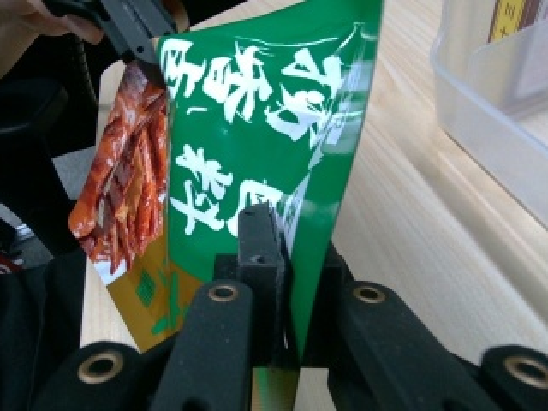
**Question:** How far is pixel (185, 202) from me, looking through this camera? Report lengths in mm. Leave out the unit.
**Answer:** 132

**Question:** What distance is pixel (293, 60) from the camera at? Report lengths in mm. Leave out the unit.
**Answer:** 94

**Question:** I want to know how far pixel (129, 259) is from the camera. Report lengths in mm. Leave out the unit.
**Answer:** 185

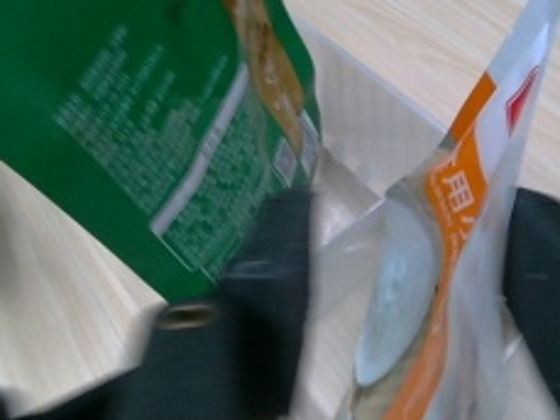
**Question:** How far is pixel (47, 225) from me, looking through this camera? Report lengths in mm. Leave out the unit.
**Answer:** 378

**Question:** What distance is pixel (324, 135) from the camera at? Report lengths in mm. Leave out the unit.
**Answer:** 365

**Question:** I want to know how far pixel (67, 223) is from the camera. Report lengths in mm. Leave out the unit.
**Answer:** 376

